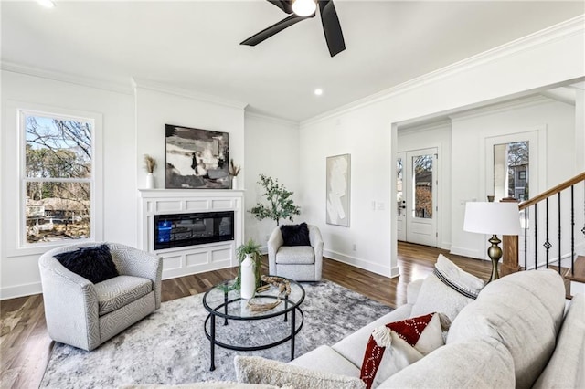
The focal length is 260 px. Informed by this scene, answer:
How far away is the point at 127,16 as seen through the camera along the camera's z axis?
7.52 feet

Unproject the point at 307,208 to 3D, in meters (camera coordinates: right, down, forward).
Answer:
(0.33, 0.31, 5.59)

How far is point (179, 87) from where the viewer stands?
3.86m

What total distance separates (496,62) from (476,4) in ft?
3.29

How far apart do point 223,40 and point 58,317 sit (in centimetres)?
293

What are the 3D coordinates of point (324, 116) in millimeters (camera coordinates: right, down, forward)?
(625, -1548, 5113)

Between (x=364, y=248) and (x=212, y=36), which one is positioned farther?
(x=364, y=248)

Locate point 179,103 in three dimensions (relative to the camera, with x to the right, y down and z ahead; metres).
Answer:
(-1.75, -1.41, 4.00)

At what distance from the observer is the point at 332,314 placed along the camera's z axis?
8.95 ft

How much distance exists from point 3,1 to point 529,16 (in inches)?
174

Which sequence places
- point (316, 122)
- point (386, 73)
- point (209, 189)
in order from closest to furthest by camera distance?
point (386, 73), point (209, 189), point (316, 122)

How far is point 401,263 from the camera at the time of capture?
15.4 ft

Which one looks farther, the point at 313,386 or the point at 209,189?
the point at 209,189

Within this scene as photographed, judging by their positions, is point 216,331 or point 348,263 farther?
point 348,263

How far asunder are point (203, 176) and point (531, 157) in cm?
542

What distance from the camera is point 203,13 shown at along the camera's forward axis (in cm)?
223

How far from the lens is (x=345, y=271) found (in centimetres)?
418

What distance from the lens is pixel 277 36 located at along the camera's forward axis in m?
2.55

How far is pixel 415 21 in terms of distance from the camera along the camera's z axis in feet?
7.62

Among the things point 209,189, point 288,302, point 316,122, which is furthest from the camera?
point 316,122

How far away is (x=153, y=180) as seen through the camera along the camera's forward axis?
375cm

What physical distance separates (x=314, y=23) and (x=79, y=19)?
2.13 meters

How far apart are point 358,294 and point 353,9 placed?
3.05m
